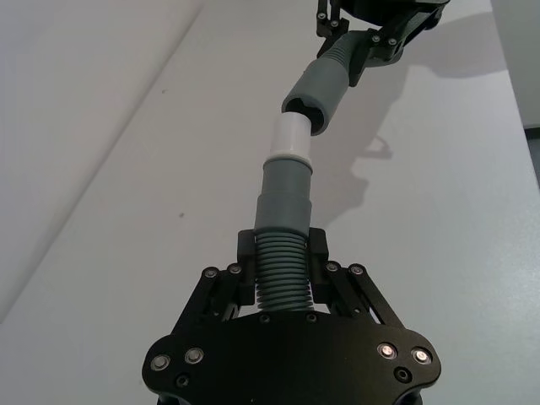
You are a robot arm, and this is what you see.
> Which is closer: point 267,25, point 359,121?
Point 359,121
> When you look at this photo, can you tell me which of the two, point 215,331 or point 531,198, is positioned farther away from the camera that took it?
Point 531,198
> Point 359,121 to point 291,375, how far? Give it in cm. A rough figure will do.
Roughly 35 cm
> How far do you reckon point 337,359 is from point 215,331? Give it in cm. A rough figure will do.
Roughly 4 cm
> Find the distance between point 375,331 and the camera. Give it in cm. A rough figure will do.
Roughly 10 cm
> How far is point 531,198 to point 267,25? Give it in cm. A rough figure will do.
Roughly 54 cm
